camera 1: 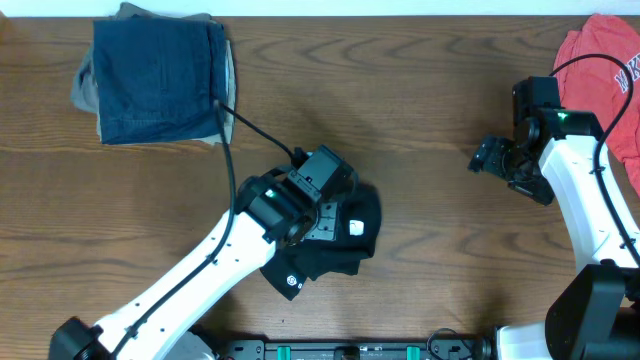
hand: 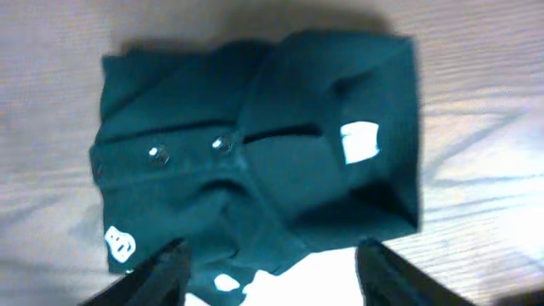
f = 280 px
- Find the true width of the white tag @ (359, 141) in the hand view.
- 2.7cm
